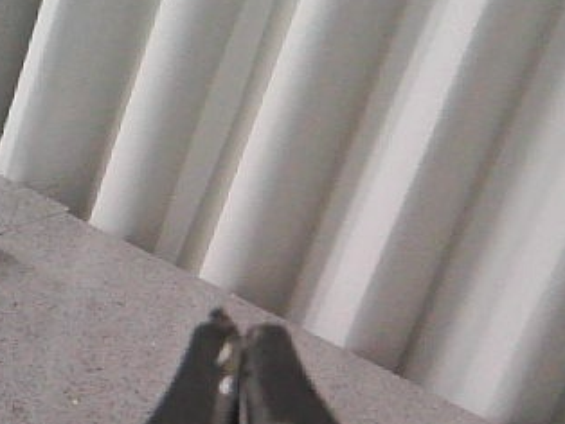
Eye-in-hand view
The distance from the camera to pixel <260, 221> comes out to 80.3 centimetres.
In this image, the depth of pixel <227, 344> is roughly 11.0 centimetres.
As far as I can tell, pixel <501, 169> is 74.6 centimetres from the camera.
A straight line from pixel <209, 26> to pixel <189, 376> would be 72.0 centimetres long.
